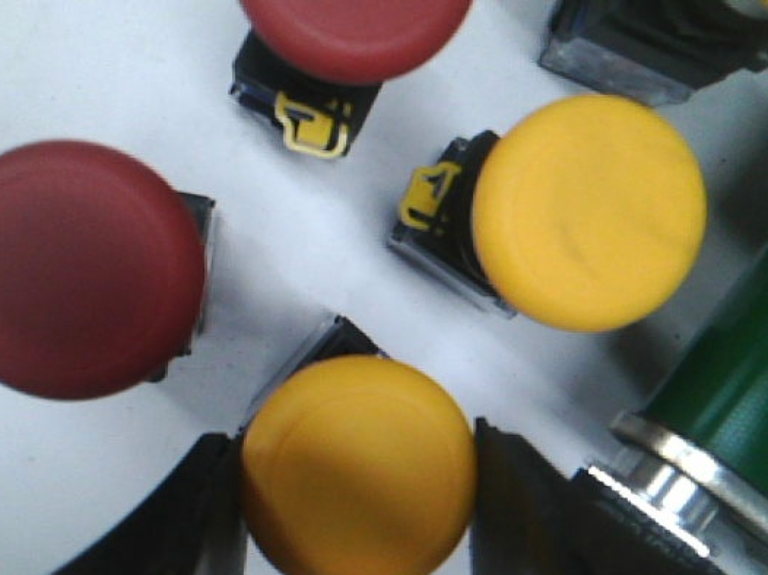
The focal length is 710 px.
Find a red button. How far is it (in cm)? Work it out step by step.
Location: (67, 266)
Edge pixels: (68, 142), (68, 397)
Apparent size = 397 − 142 = 255 px
Real size ≈ 3.7 cm
Depth = focal length × real size / apparent size = 710 × 3.7 / 255 = 10.3 cm
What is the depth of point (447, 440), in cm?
11.5
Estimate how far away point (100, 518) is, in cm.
18.2
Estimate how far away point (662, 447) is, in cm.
12.7
